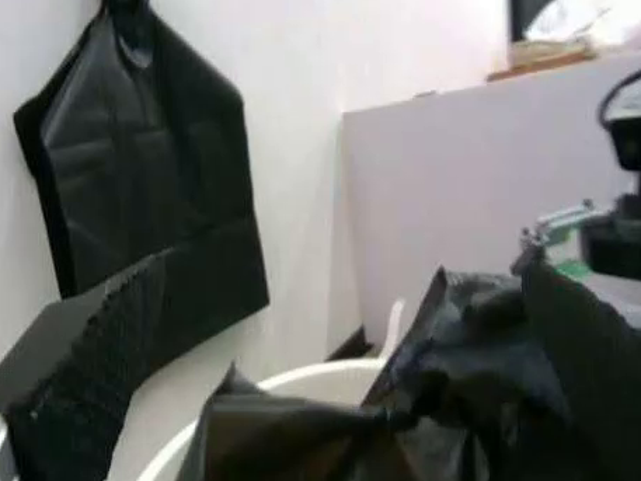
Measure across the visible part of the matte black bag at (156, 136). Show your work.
Actual span ≈ 30.1 cm
Opposite edges: (31, 171), (243, 113)
Span in the image = √((243 − 31)² + (171 − 113)²) = 220 px
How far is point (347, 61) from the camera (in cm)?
101.6
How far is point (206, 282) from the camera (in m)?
0.66
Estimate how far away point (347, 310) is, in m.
1.03
